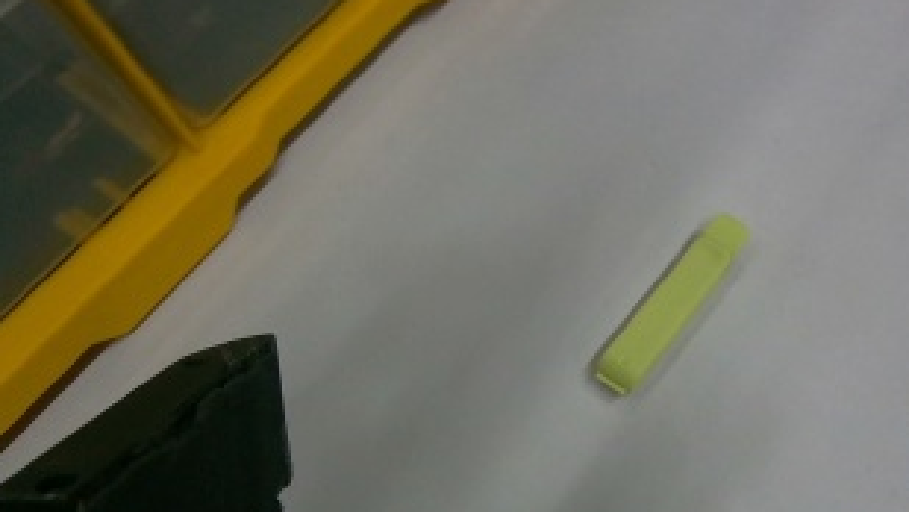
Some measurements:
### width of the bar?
1.4 centimeters

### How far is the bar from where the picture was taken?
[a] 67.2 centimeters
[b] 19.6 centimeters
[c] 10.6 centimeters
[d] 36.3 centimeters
b

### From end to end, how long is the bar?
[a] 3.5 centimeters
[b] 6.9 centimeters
b

